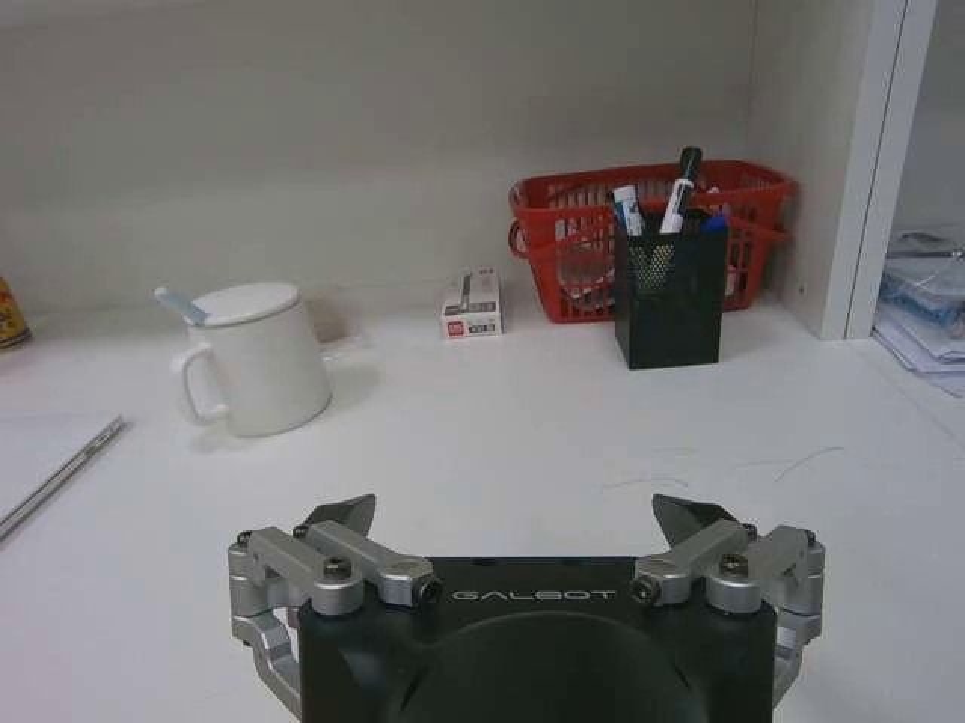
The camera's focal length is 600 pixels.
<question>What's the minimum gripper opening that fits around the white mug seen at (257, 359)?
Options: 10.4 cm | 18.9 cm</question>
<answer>10.4 cm</answer>
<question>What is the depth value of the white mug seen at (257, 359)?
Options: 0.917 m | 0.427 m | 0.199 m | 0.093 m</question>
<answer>0.427 m</answer>
